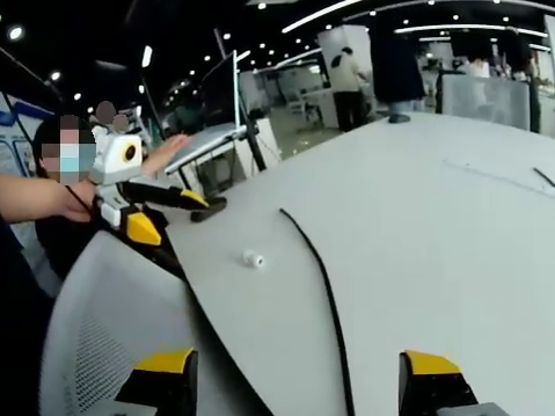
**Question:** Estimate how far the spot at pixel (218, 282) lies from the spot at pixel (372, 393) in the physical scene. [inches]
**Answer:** 11 in

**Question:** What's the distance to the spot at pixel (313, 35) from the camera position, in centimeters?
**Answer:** 469 cm

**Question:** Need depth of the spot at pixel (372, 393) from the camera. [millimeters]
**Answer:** 153 mm

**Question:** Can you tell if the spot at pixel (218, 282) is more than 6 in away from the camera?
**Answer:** yep

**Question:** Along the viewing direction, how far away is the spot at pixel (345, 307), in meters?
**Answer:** 0.25 m

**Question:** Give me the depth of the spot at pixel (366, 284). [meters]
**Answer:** 0.27 m

